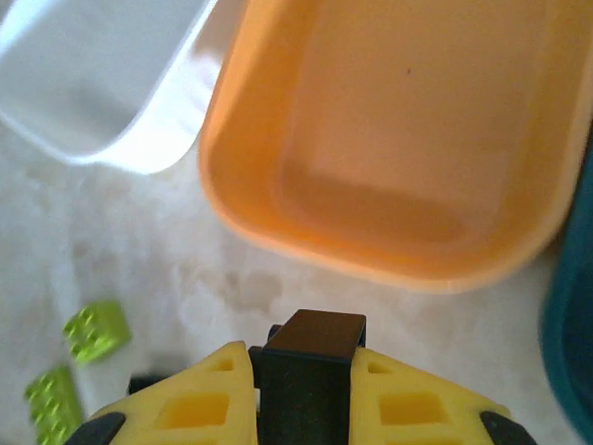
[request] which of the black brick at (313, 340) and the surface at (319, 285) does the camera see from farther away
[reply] surface at (319, 285)
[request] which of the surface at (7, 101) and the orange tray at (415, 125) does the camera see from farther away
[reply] surface at (7, 101)
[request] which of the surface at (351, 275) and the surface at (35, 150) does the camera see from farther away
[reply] surface at (35, 150)
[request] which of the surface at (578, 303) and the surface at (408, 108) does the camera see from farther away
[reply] surface at (408, 108)
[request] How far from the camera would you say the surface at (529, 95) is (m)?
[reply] 0.210
